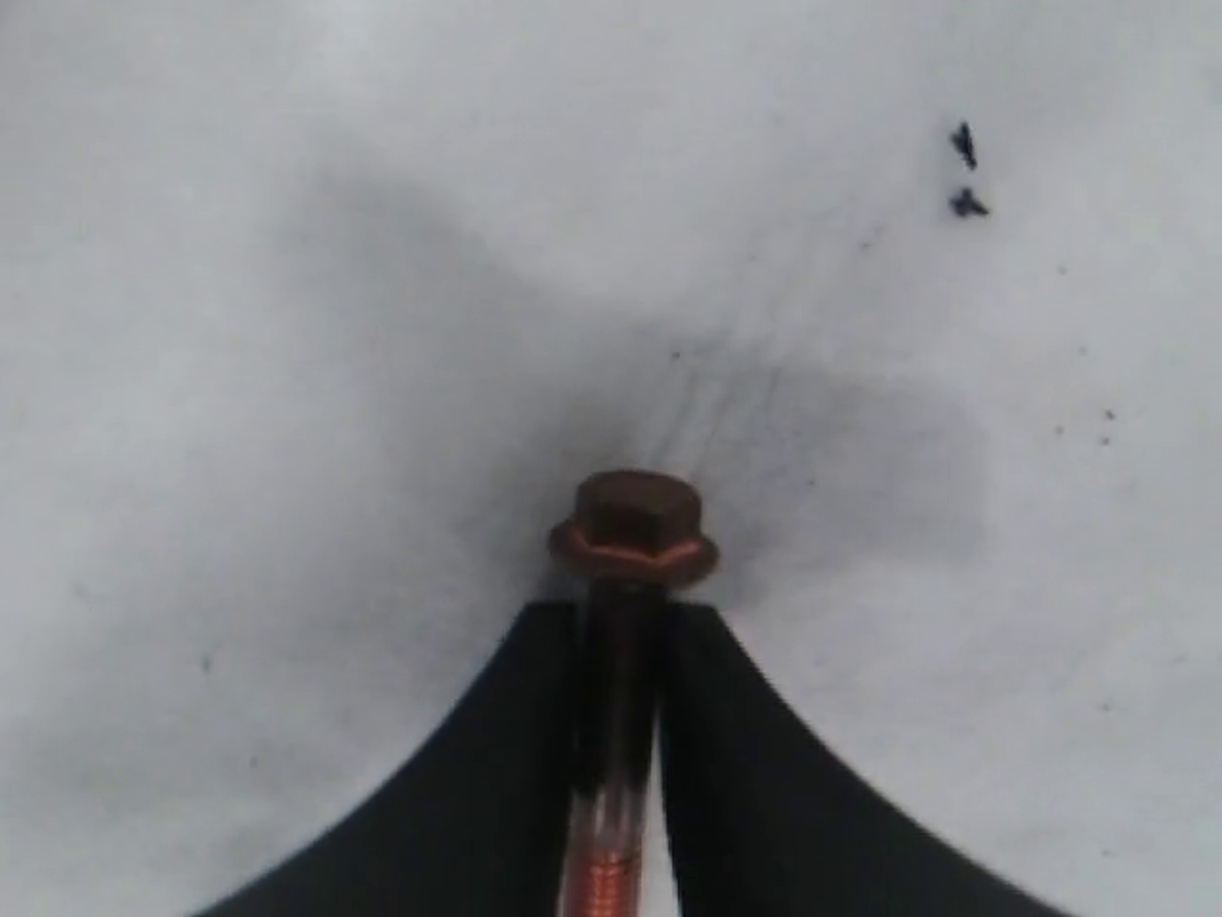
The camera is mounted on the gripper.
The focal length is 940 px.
Measured across, the rusty bolt near (x=634, y=524) comes to 16 millimeters.
Looking through the camera, the rusty bolt near (x=634, y=524) is about 109 millimeters away.
